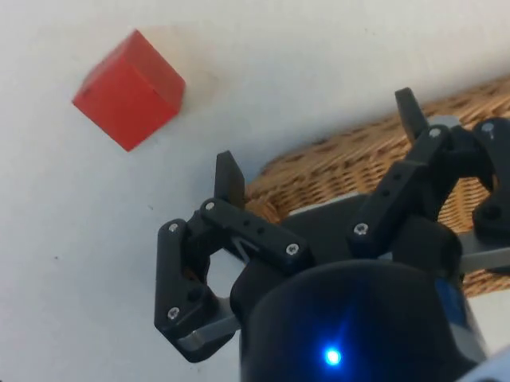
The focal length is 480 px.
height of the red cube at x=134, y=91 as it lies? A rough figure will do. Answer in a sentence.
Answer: I'd say 5 cm.
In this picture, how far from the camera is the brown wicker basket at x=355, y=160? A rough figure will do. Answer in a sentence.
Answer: I'd say 32 cm.
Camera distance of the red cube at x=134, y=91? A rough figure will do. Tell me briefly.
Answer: 31 cm from the camera.
